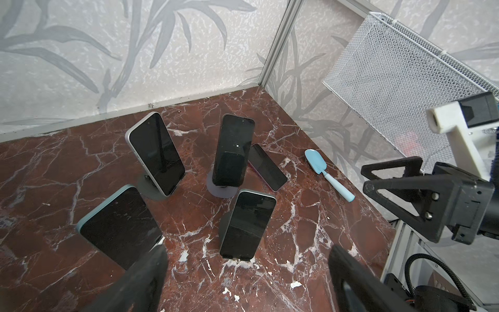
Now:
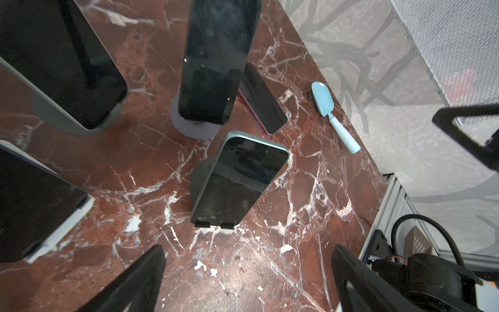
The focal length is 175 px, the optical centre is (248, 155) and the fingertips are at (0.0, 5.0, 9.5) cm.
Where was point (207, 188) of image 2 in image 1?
[228, 230]
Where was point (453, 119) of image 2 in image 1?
[371, 171]
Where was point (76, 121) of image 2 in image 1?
[161, 191]
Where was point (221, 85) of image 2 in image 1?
[237, 161]
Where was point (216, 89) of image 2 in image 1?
[234, 164]
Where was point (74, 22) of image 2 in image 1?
[161, 137]
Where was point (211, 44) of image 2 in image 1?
[231, 137]
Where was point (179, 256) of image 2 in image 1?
[212, 282]
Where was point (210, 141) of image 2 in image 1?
[231, 198]
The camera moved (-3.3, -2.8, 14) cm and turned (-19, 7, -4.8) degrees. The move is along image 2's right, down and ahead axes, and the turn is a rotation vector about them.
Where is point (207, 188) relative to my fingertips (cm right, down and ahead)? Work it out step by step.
Match in image 1: (228, 230)
Lens distortion: small, but non-square pixels can throw off triangulation
Depth by eye ≈ 18.9 cm
Right of the camera ≈ -4.4 cm
Down from the camera ≈ 3.3 cm
From the fingertips = (right, down, depth) − fingertips = (-4.4, 3.3, 18.9) − (0.0, 5.0, 9.5) = (-4.4, -1.7, 9.4) cm
Between the fingers? no
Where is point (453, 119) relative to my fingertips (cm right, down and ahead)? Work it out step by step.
Match in image 1: (371, 171)
Lens distortion: small
With the camera's turn undone = (371, 171) rotated by (19, -7, 4.8) degrees = (344, 122)
Disparity in x = 344 − 453 = -109 px
Pixels from centre = 344 − 248 = 96 px
Depth = (focal length × move right − pixels from centre × move ahead) / disparity = (175 × (-3.3) − 96 × 14) / (-109) = (-577.5 − 1344) / (-109) = -1921.5 / (-109) = 17.6 cm
Right of the camera ≈ 20.7 cm
Down from the camera ≈ -3.3 cm
From the fingertips = (right, down, depth) − fingertips = (20.7, -3.3, 17.6) − (0.0, 5.0, 9.5) = (20.7, -8.3, 8.1) cm
Between the fingers? no
